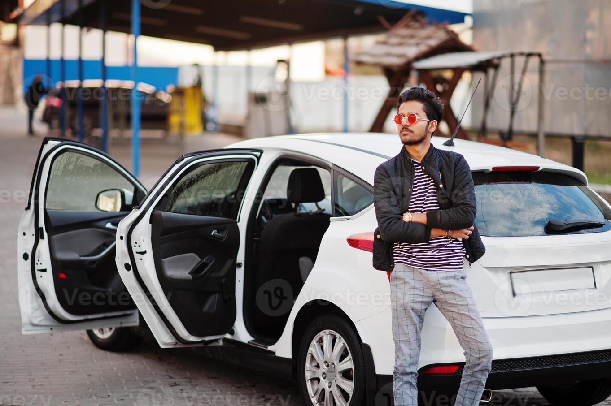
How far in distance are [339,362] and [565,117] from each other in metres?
10.8

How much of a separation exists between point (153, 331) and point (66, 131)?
23.1 meters

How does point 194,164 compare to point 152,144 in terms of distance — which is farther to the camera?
point 152,144

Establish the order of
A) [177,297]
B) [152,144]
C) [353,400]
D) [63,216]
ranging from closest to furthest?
1. [353,400]
2. [177,297]
3. [63,216]
4. [152,144]

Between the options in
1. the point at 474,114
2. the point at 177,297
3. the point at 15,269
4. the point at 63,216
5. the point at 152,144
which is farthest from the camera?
the point at 152,144

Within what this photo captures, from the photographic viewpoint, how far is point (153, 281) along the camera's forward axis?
5158 millimetres

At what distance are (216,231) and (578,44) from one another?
1005cm

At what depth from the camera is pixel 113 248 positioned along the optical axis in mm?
6206

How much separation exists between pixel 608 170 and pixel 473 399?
2161 cm

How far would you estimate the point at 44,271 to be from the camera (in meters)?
5.79

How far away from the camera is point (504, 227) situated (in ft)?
14.3

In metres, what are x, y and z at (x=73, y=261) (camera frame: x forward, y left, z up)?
(5.99, 1.63, -0.41)

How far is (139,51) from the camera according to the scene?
142 feet

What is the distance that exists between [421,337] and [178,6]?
17910mm

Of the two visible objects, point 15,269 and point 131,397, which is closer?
point 131,397

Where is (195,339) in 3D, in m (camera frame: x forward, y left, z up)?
(5.30, 0.69, -0.85)

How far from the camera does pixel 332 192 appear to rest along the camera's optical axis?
4.90 m

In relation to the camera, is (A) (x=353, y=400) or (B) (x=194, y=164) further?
(B) (x=194, y=164)

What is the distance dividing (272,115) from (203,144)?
2.37m

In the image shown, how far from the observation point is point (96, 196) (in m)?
6.42

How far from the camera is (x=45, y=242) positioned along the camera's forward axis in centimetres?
578

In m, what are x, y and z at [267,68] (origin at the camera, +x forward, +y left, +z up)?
(39.02, 1.75, 6.16)

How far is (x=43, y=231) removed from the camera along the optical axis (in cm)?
572
